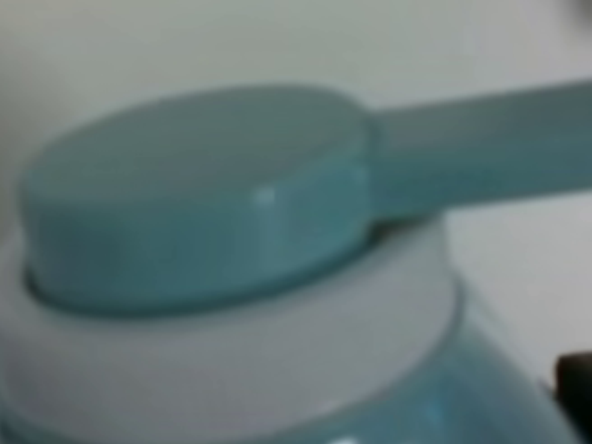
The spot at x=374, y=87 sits 21 cm from the camera.
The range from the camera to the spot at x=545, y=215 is 23 cm.
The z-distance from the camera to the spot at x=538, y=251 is 23 cm.
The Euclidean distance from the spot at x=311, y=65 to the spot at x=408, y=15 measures 2 cm.
